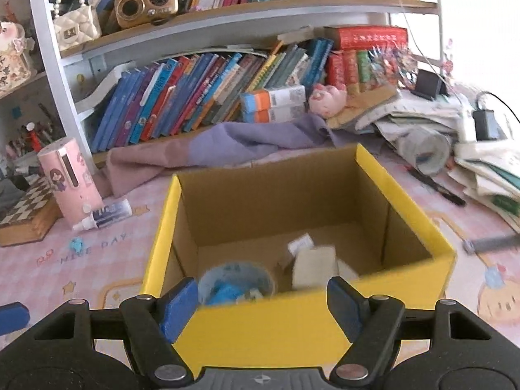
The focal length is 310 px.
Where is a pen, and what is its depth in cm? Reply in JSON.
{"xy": [436, 186], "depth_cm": 46.4}
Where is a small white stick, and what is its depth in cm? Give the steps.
Location: (300, 241)
Opposite edges: (288, 252), (311, 238)
Apparent span = √((311 - 288)² + (252 - 238)²) = 27 px
Actual span ≈ 3.0 cm
Depth = focal length · actual span / apparent span = 310 · 3.0 / 27 = 34.4 cm
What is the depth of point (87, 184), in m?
0.499
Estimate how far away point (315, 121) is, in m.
0.650
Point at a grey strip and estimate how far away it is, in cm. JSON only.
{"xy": [494, 241], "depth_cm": 34.0}
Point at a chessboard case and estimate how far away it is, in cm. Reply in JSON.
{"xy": [27, 216], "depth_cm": 49.2}
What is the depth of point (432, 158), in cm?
51.3
